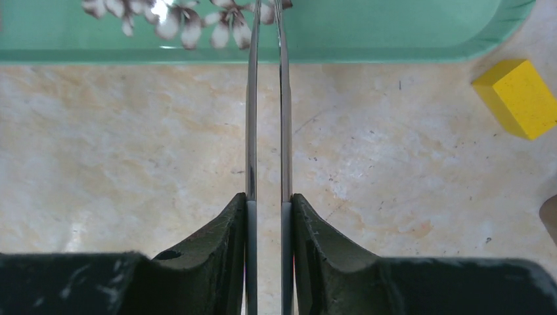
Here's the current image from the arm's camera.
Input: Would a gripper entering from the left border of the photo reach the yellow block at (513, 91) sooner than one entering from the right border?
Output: No.
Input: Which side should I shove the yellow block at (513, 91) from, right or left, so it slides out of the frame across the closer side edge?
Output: Left.
